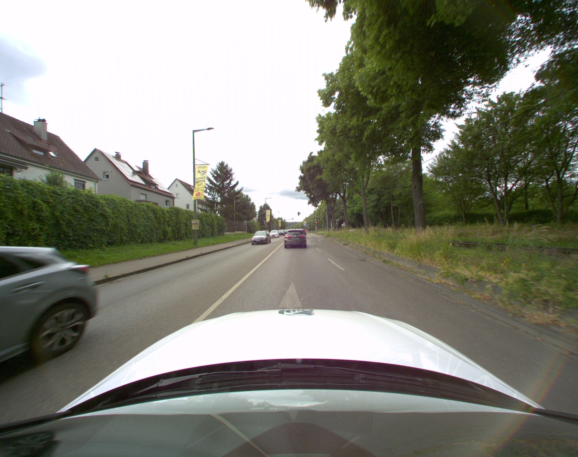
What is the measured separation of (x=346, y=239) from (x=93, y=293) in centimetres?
1932

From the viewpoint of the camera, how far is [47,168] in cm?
1957

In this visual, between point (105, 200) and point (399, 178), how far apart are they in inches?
1586

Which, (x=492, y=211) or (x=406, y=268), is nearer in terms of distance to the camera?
(x=406, y=268)

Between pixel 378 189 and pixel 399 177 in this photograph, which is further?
pixel 378 189

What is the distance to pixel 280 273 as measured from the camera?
7482 millimetres

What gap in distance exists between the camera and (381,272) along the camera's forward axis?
7.20 m

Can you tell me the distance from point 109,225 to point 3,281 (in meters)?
12.8

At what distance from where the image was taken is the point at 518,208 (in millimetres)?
23619

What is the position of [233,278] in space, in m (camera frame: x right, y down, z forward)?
(-1.86, 1.59, 6.76)

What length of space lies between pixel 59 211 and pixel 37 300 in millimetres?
11060

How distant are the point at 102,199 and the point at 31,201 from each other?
142 inches

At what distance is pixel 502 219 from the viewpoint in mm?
20526

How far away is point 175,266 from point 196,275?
3.21 m

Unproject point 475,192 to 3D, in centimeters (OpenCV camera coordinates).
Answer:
(1992, -375, 2357)

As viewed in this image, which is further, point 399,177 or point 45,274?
point 399,177

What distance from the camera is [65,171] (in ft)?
69.1

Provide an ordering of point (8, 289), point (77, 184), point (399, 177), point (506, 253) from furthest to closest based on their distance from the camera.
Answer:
point (399, 177)
point (77, 184)
point (506, 253)
point (8, 289)

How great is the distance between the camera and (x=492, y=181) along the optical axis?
19.6 m

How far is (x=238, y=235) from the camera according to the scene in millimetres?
37859

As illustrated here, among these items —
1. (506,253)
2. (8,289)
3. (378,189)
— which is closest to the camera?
(8,289)

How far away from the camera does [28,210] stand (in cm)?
903

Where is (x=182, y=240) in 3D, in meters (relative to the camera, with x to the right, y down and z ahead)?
(-10.42, 1.23, 20.45)
